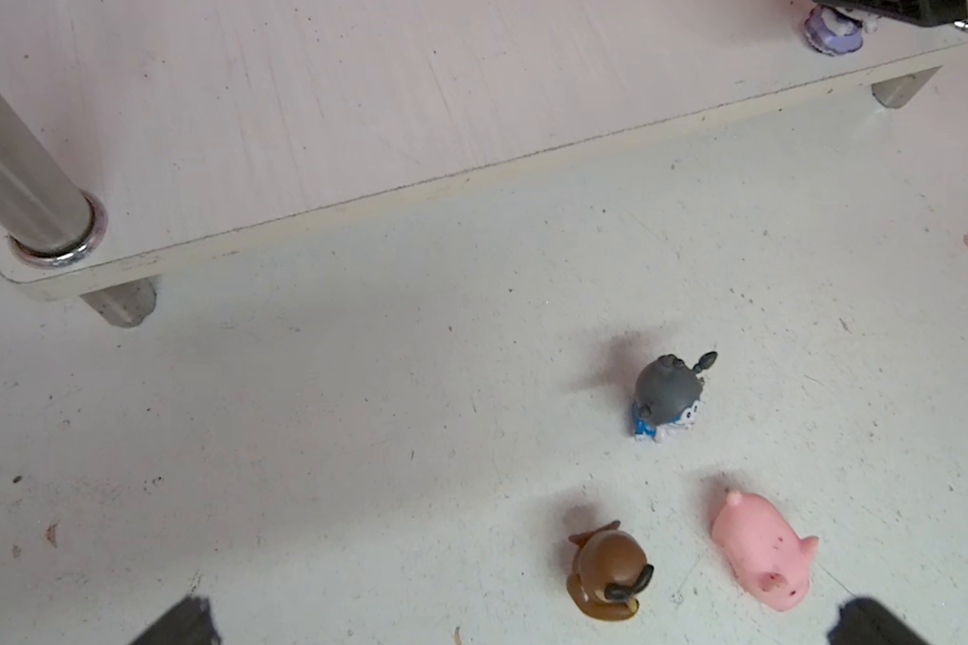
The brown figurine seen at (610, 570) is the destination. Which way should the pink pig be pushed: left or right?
left
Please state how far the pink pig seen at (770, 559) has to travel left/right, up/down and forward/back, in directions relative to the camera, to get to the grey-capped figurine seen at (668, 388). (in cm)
4.1 cm left / 6.6 cm up / 0.6 cm forward
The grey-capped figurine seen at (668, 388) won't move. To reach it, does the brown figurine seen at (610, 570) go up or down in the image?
up
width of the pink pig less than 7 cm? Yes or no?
yes
